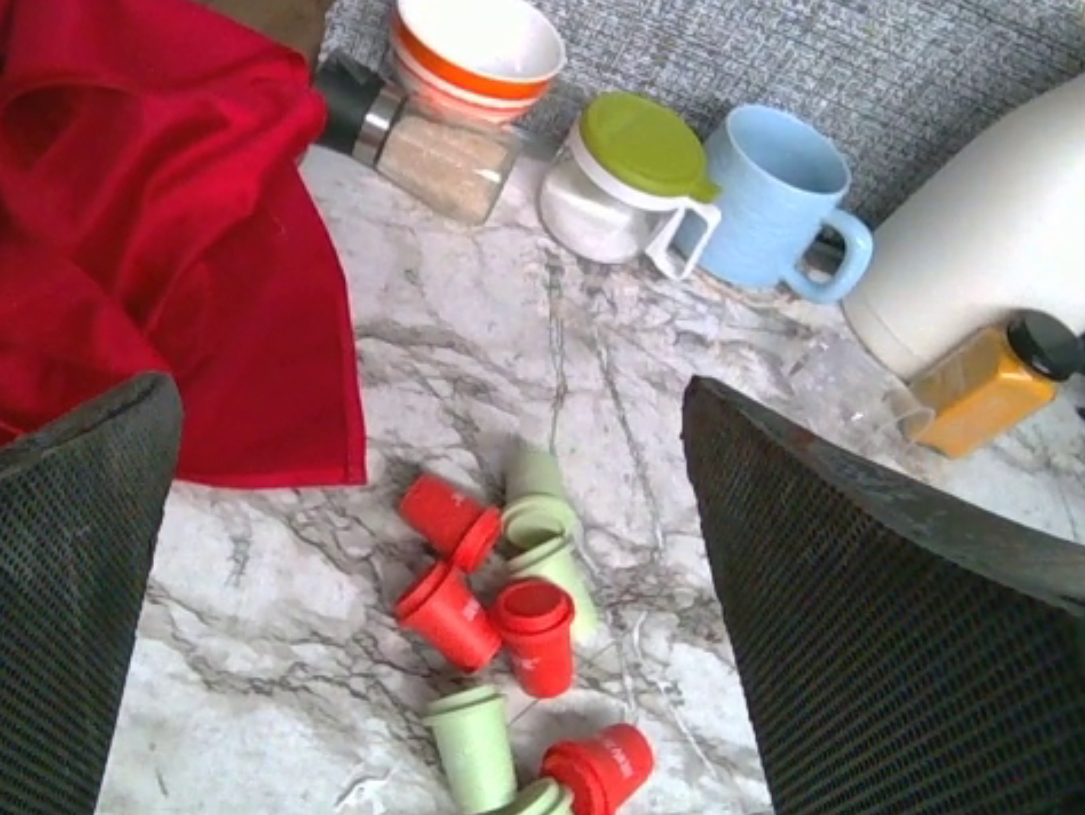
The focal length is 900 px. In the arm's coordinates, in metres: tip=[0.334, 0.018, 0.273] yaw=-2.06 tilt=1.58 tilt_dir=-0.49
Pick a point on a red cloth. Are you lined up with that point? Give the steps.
Red cloth: at (53, 202)
Going straight down, the gripper lands at: (201, 757)
Offset right in the picture ≈ -0.108 m
Offset up in the picture ≈ 0.203 m
Picture right, in the arm's axes = (cos(yaw), sin(yaw)) = (cos(-2.06), sin(-2.06)) = (-0.470, -0.883)
Picture up, in the arm's axes = (-sin(yaw), cos(yaw)) = (0.883, -0.470)
Move = offset right × picture right + offset up × picture up = -0.108 × (-0.470, -0.883) + 0.203 × (0.883, -0.470) = (0.230, 0.000) m
New position = tip + move = (0.334, 0.018) + (0.230, 0.000) = (0.564, 0.018) m
Length of the move = √(0.230² + 0.000²) = 0.230 m
Lined up (within 0.02 m)? 0.230 ≥ 0.02, so no
